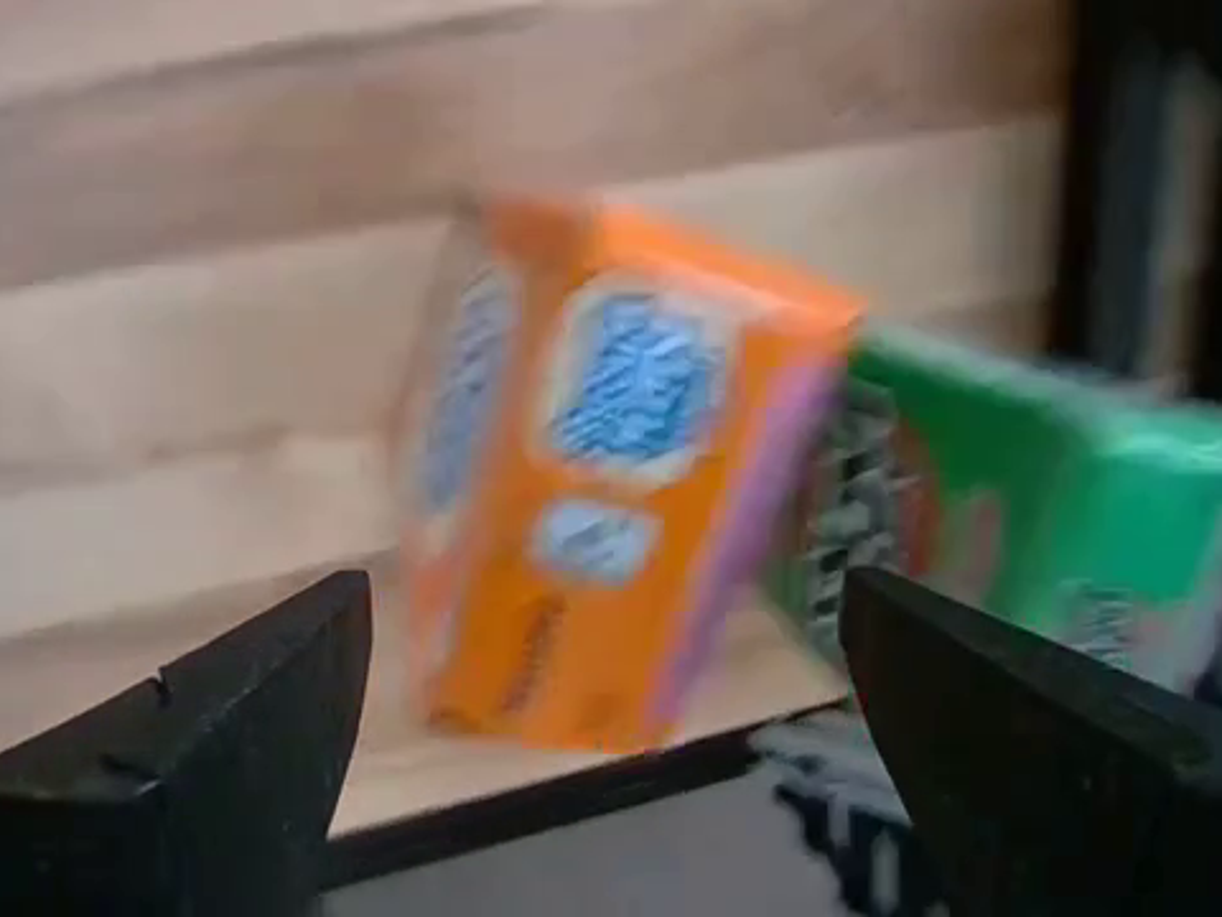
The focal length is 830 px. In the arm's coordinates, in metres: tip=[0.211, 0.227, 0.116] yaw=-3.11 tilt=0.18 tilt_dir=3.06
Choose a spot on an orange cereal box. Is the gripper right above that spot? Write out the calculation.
Orange cereal box: at (599, 485)
Where the gripper would land: (618, 599)
Offset right in the image ≈ -0.002 m
Offset up in the image ≈ 0.016 m
Image right, in the arm's axes = (cos(yaw), sin(yaw)) = (cos(-3.11), sin(-3.11)) = (-1.000, -0.032)
Image up, in the arm's axes = (-sin(yaw), cos(yaw)) = (0.032, -1.000)
Move = offset right × image right + offset up × image up = -0.002 × (-1.000, -0.032) + 0.016 × (0.032, -1.000) = (0.003, -0.016) m
Target = tip + move = (0.211, 0.227) + (0.003, -0.016) = (0.214, 0.211) m
Length of the move = √(0.003² + (-0.016)²) = 0.016 m
Lined up (within 0.02 m)? 0.016 < 0.02, so yes
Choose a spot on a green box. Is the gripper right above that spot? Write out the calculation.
Green box: at (1032, 513)
Where the gripper would land: (618, 599)
Offset right in the image ≈ 0.074 m
Offset up in the image ≈ 0.000 m
Image right, in the arm's axes = (cos(yaw), sin(yaw)) = (cos(-3.11), sin(-3.11)) = (-1.000, -0.032)
Image up, in the arm's axes = (-sin(yaw), cos(yaw)) = (0.032, -1.000)
Move = offset right × image right + offset up × image up = 0.074 × (-1.000, -0.032) + 0.000 × (0.032, -1.000) = (-0.074, -0.002) m
Target = tip + move = (0.211, 0.227) + (-0.074, -0.002) = (0.137, 0.225) m
Length of the move = √((-0.074)² + (-0.002)²) = 0.074 m
Lined up (within 0.02 m)? 0.074 ≥ 0.02, so no
